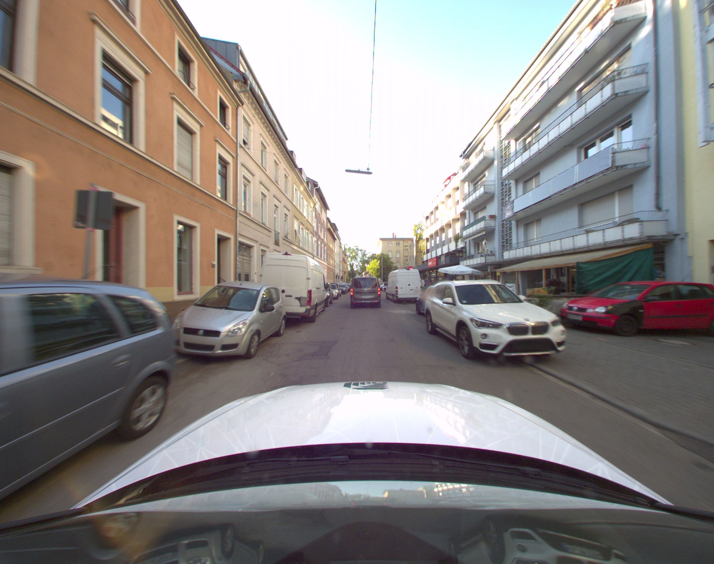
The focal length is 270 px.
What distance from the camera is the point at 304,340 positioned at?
24.4 feet

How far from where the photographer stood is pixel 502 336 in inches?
193

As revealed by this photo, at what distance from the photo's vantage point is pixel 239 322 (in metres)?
5.46

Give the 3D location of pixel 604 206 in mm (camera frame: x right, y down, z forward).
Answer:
(10874, -3280, 11979)

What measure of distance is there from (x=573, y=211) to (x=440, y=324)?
11.7 meters

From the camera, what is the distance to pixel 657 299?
716 cm

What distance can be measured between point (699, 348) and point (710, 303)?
2.71 metres

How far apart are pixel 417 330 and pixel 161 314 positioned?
694cm

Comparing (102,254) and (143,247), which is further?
(143,247)

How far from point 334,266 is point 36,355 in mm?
56140

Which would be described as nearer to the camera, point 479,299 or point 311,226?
point 479,299

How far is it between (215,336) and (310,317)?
5.52m

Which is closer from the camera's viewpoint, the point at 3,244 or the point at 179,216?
the point at 3,244

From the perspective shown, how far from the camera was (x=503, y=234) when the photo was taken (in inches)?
809

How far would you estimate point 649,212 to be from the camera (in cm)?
985

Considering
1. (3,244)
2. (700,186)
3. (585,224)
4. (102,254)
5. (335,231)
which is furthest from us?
(335,231)

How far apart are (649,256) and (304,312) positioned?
1221 cm

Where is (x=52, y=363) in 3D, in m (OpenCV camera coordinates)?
(-2.21, 0.59, 1.90)

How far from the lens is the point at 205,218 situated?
10.5 metres

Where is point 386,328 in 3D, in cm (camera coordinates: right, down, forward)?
(82, 161, 909)

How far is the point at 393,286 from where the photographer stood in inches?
814

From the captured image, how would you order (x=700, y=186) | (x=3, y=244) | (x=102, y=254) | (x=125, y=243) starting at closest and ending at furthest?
(x=3, y=244), (x=102, y=254), (x=125, y=243), (x=700, y=186)

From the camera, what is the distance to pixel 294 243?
23538mm
